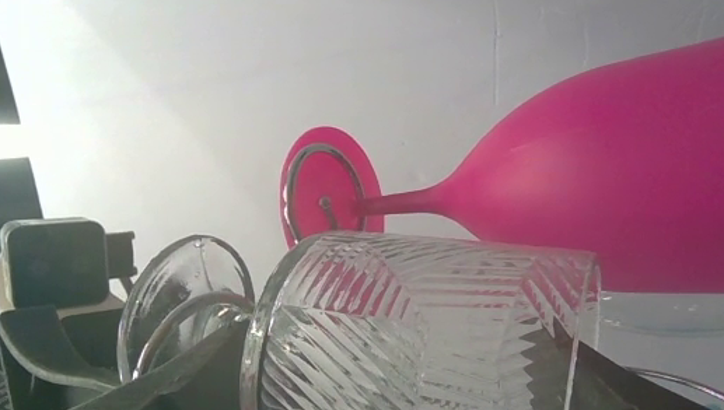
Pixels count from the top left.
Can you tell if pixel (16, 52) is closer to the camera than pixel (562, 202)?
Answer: no
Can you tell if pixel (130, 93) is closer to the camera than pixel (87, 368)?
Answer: no
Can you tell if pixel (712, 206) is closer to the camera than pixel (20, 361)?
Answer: yes
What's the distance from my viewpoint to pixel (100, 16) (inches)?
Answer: 28.8 inches
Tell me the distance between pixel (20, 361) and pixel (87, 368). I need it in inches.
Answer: 1.2 inches
